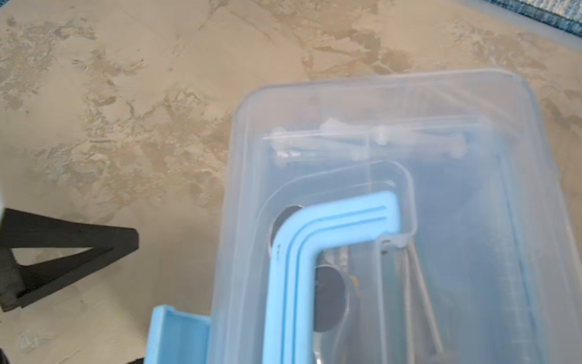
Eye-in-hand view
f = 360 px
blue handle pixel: 289,289
